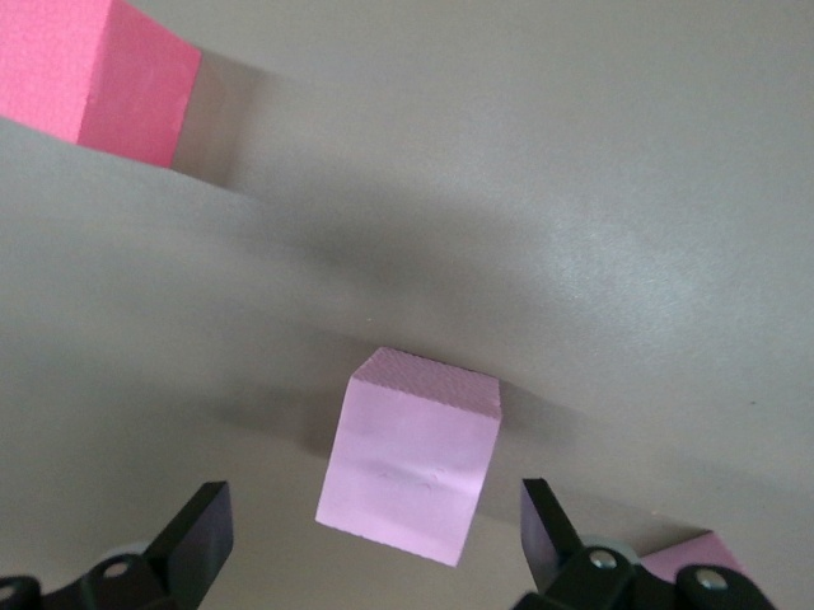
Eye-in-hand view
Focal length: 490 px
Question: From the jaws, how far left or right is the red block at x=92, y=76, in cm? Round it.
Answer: Around 11 cm left.

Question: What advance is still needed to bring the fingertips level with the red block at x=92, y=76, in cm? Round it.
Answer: Roughly 5 cm.

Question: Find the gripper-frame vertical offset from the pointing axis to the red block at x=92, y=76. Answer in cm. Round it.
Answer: Shift 15 cm up.

